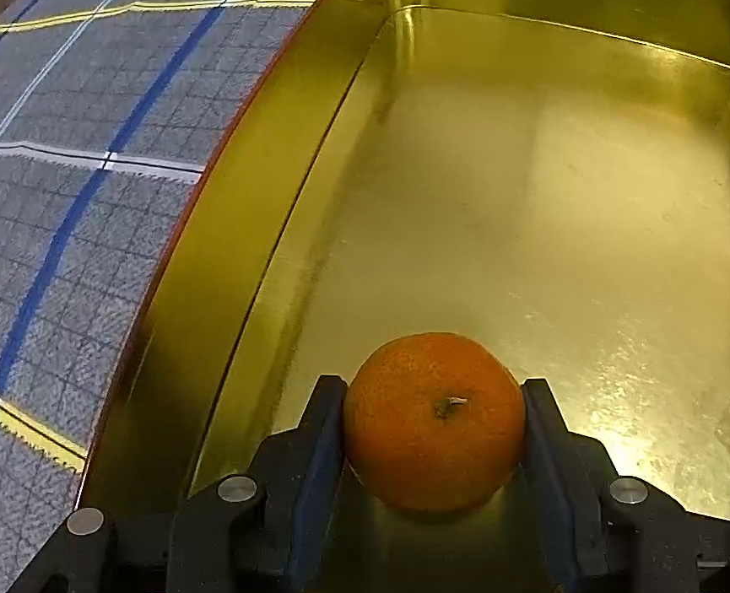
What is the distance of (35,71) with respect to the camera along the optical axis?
24.3cm

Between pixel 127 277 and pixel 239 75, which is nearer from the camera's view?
pixel 127 277

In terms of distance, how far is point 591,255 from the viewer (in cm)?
14.6

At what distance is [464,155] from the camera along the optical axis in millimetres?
168

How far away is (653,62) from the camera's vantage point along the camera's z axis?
17.6cm

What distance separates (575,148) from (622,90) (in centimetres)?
4.0

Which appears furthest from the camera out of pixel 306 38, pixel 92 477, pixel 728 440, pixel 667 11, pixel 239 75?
pixel 239 75

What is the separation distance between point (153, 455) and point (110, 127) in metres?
0.16

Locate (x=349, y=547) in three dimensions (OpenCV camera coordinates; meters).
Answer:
(-0.005, 0.065, 0.123)

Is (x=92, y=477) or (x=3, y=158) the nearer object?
(x=92, y=477)

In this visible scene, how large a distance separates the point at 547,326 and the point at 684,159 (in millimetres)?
86

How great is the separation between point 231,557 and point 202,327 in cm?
7.2

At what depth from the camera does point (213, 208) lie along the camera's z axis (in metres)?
0.12

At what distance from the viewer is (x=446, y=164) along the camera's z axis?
168mm

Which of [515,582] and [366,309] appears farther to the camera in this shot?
[366,309]

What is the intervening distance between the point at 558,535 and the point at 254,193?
0.11 metres

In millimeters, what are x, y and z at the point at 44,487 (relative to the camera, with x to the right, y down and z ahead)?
(-108, 64, 140)

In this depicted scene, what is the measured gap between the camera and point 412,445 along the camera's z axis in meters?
0.10

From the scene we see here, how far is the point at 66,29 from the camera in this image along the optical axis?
25.8cm

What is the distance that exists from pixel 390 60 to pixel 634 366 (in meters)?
0.14

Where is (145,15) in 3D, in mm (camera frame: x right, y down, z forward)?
(-130, -154, 244)

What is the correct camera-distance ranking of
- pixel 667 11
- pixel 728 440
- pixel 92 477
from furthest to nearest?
pixel 667 11
pixel 728 440
pixel 92 477

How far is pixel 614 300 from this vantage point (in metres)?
0.14
